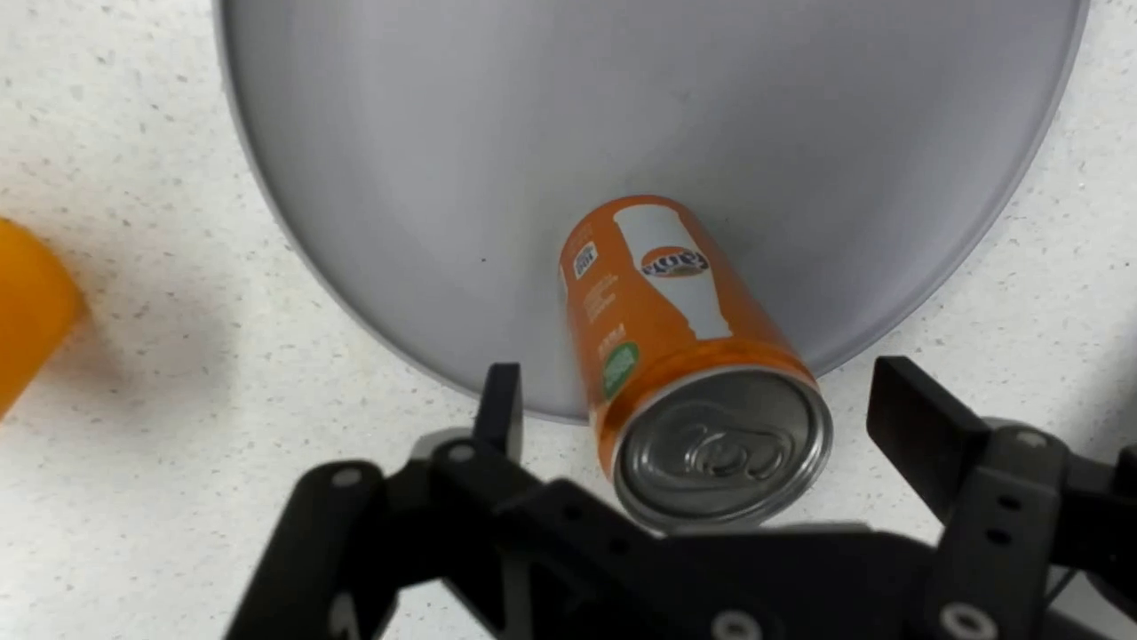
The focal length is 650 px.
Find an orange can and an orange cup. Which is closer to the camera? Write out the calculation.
Orange can: pixel (708, 414), depth ≈ 15.2 cm
Orange cup: pixel (41, 299), depth ≈ 20.4 cm
Compare the depths: 15.2 < 20.4
Closer: orange can
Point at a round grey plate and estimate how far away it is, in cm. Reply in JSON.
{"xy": [835, 121], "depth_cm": 22.5}
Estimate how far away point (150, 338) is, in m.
0.234
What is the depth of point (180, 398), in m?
0.247
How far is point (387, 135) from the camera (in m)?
0.209
